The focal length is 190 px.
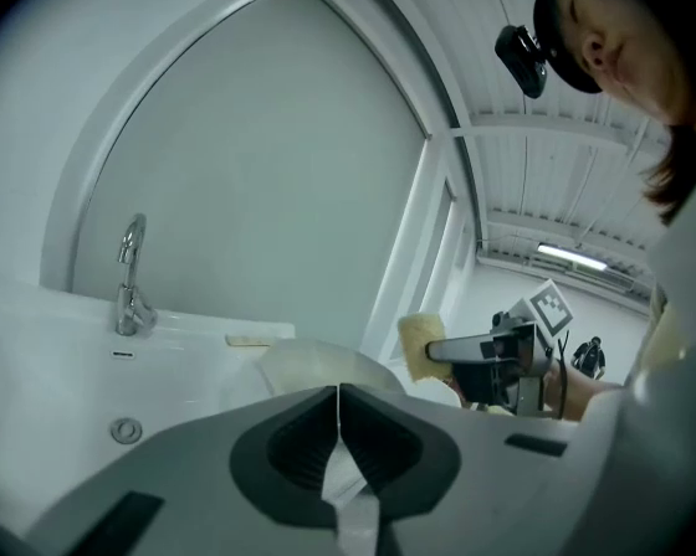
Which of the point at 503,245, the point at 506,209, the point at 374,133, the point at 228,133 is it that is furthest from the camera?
the point at 503,245

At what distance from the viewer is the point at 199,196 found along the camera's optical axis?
1.496 ft

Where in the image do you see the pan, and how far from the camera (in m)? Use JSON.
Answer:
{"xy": [313, 369], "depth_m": 0.441}

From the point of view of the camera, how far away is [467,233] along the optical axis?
2725mm

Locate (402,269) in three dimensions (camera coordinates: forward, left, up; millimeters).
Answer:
(1327, -388, 60)

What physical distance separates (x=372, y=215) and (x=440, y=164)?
2.828ft

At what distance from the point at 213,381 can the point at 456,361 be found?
44.2cm

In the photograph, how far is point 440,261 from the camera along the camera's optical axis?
2.128 metres

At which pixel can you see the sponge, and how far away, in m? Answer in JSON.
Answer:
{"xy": [418, 350], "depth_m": 0.220}

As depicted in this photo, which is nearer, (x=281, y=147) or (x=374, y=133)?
(x=281, y=147)

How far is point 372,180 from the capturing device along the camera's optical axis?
1032 millimetres

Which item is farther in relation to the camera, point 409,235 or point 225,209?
point 409,235

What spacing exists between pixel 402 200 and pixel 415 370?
1.356 m

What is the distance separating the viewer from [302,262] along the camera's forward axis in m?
0.812

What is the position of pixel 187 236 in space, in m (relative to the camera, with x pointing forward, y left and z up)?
(0.454, 0.482, 0.135)

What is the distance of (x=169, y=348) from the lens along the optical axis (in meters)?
0.298

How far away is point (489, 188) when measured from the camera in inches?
83.98

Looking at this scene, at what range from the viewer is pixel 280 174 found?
63.6cm

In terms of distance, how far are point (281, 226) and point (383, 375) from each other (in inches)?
24.61
